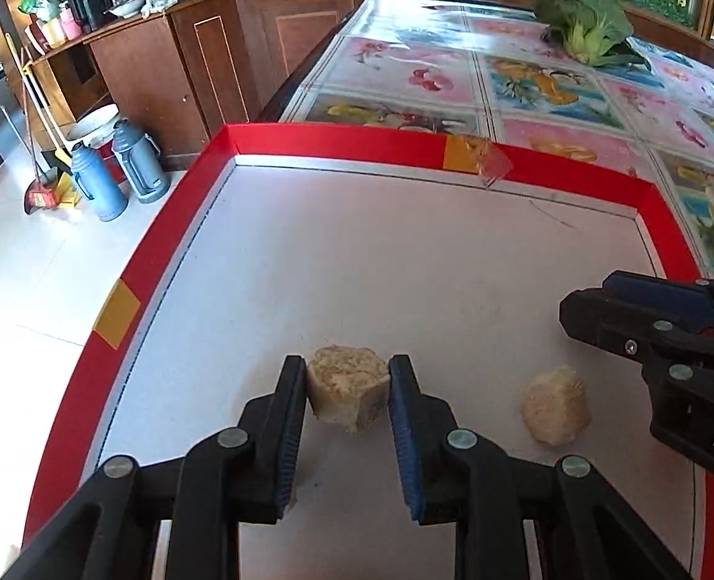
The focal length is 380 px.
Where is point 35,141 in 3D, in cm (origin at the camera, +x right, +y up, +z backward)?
(-166.8, 75.4, -132.7)

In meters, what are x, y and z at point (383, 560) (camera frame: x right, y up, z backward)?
(0.009, -0.084, -0.096)

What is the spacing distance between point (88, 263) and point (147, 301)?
1388mm

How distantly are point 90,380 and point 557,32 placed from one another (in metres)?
0.526

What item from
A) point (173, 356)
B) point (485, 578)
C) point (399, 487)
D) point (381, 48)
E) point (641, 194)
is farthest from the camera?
point (381, 48)

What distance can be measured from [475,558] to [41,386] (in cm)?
137.8

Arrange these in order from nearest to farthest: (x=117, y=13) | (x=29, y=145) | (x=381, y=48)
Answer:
1. (x=381, y=48)
2. (x=117, y=13)
3. (x=29, y=145)

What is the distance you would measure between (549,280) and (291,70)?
131.5cm

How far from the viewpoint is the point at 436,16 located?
0.403 metres

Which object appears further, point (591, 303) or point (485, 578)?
point (591, 303)

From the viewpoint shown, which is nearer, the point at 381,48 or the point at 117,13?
the point at 381,48

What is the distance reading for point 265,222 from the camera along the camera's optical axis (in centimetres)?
17.7

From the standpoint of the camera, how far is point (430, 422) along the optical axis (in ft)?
0.277

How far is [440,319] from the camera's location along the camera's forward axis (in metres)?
0.146

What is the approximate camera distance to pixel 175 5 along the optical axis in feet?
2.815

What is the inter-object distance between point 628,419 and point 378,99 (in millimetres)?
258

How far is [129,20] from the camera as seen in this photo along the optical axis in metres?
0.846

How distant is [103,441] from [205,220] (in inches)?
4.59

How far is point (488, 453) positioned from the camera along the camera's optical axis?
0.071 m

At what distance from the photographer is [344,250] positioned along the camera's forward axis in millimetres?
167

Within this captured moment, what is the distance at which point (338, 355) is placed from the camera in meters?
0.116

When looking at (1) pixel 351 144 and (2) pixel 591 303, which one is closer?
(2) pixel 591 303

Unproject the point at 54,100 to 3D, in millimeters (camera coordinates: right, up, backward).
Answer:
(-1386, 856, -1163)
